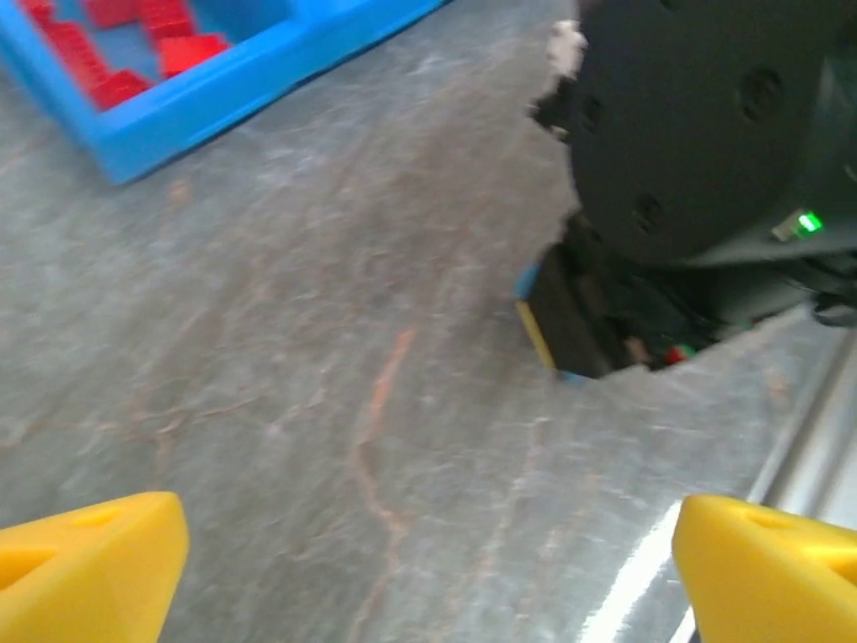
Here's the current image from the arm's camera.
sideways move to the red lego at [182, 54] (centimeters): 15.5 to the left
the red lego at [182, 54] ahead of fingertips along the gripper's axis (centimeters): 29.4
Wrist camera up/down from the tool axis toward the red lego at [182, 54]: up
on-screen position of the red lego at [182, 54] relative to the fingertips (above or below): above
